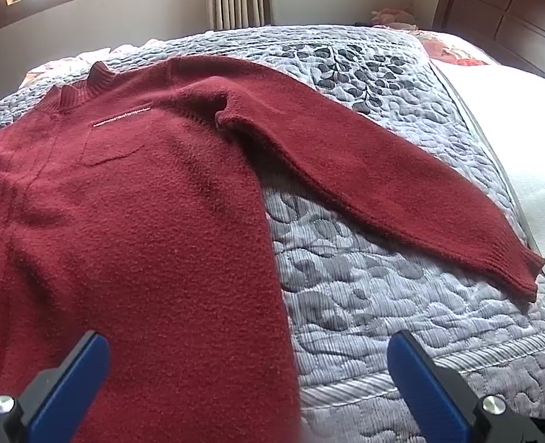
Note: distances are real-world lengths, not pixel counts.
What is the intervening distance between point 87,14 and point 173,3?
1.756ft

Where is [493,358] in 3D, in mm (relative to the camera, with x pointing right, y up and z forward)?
(172, -101, 203)

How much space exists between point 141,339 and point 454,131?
17.01 inches

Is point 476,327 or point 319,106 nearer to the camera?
point 476,327

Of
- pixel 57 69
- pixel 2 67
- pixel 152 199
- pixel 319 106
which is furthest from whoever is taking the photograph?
pixel 2 67

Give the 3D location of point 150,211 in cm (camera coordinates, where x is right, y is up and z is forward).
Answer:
(-10.8, 1.0, 28.7)

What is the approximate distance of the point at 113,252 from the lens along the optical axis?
0.260 meters

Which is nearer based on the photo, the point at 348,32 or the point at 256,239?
the point at 256,239

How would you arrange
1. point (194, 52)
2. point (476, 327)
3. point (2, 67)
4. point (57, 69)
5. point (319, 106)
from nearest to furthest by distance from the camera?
point (476, 327) < point (319, 106) < point (194, 52) < point (57, 69) < point (2, 67)

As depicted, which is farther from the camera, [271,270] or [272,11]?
[272,11]

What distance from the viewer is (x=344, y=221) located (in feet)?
0.970

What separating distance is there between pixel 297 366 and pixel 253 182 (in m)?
0.161

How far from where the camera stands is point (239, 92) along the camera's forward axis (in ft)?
1.118

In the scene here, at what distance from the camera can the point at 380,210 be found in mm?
298

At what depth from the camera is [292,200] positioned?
11.84 inches

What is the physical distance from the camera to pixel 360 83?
0.434 meters

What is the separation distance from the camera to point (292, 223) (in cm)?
28.5

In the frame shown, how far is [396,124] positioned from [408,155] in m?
0.077

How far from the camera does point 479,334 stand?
0.219m

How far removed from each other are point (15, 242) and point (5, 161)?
198mm

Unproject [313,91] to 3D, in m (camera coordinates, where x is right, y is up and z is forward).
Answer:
(0.052, 0.161, 0.396)

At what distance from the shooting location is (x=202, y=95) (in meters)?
0.368

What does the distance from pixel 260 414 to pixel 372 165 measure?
0.849 ft
